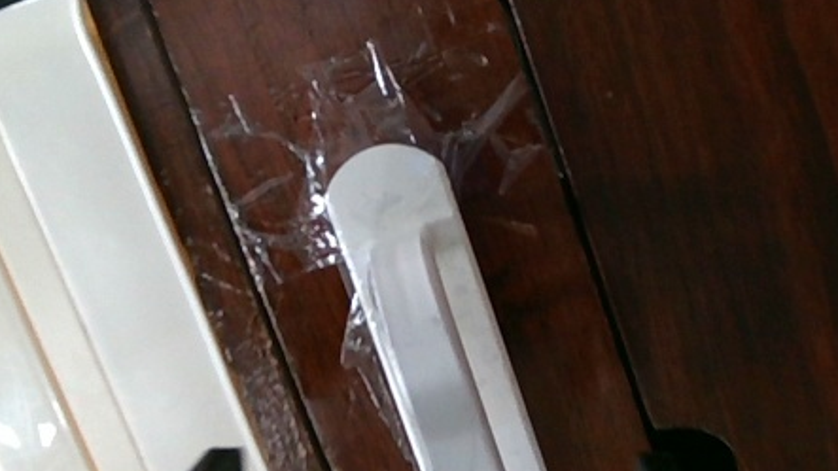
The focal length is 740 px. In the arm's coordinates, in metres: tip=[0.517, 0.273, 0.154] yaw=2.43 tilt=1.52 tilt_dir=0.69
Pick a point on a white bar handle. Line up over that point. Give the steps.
White bar handle: at (453, 373)
Where the gripper would land: (437, 429)
Error right in the image ≈ -0.011 m, after correcting for the viewing angle (in raw pixels, the point is right of the landing spot)
Error up in the image ≈ 0.004 m
Image right, in the arm's axes = (cos(yaw), sin(yaw)) = (cos(2.43), sin(2.43)) = (-0.757, 0.653)
Image up, in the arm's axes = (-sin(yaw), cos(yaw)) = (-0.653, -0.757)
Move = error right · image right + error up · image up = -0.011 · (-0.757, 0.653) + 0.004 · (-0.653, -0.757) = (0.006, -0.010) m
New position = tip + move = (0.517, 0.273) + (0.006, -0.010) = (0.523, 0.263) m
Distance to move = √(0.006² + (-0.010)²) = 0.012 m
Lined up before moving (within 0.02 m)? 0.012 < 0.02, so yes
